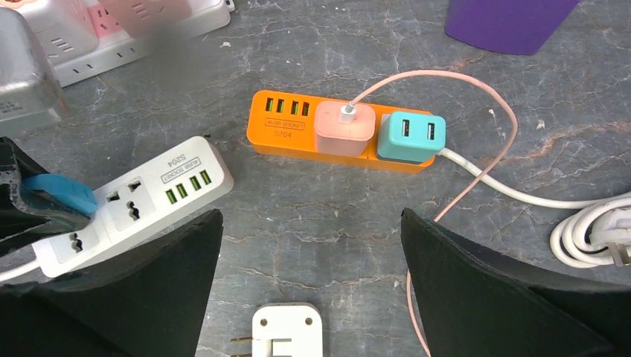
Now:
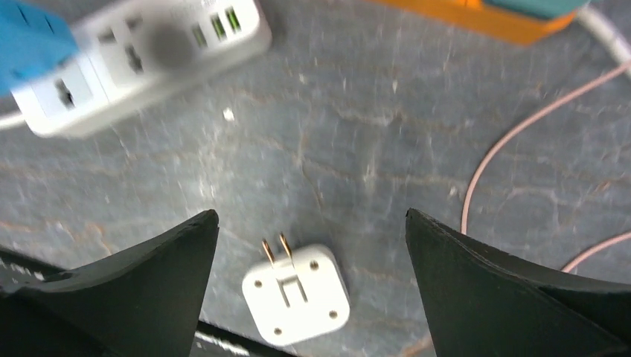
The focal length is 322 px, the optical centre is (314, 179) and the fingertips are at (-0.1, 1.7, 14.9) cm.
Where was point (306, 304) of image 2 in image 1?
out of view
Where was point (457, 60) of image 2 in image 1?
[375, 189]
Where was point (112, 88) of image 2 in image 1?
[114, 232]
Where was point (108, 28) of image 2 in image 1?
[115, 192]
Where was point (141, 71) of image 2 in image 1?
[137, 218]
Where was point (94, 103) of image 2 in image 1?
[99, 244]
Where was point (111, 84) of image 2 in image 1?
[114, 229]
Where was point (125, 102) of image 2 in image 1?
[123, 241]
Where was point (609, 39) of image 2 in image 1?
[463, 163]
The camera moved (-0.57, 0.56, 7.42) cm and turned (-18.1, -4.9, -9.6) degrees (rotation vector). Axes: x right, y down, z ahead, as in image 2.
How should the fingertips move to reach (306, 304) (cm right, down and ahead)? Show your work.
Same point in image 1: out of view, so can't triangulate
Estimated depth: about 21.2 cm
Right of the camera = (x - centre x) * depth / focal length = (306 - 314) * 21.2 / 322 = -0.5 cm
Down from the camera = (y - centre y) * depth / focal length = (304 - 179) * 21.2 / 322 = 8.2 cm
Offset = (right, down, depth) - fingertips = (-0.5, 8.2, 21.2) - (-0.1, 1.7, 14.9) = (-0.4, 6.5, 6.3) cm
Between the fingers? no
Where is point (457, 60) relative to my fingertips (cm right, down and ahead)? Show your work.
Same point in image 1: (375, 189)
Lens distortion: small
With the camera's turn undone = (375, 189) rotated by (18.1, 4.9, 9.6) degrees = (413, 98)
Disparity in x = 413 - 457 = -44 px
Pixels from centre = 413 - 314 = 99 px
Depth = (focal length * move right - pixels from centre * move ahead) / disparity = (322 * (-0.57) - 99 * 7.42) / (-44) = (-183.54 - 734.58) / (-44) = -918.12 / (-44) = 20.9 cm
Right of the camera = (x - centre x) * depth / focal length = (457 - 314) * 20.9 / 322 = 9.3 cm
Down from the camera = (y - centre y) * depth / focal length = (60 - 179) * 20.9 / 322 = -7.7 cm
Offset = (right, down, depth) - fingertips = (9.3, -7.7, 20.9) - (-0.1, 1.7, 14.9) = (9.4, -9.4, 6.0) cm
Between the fingers? no
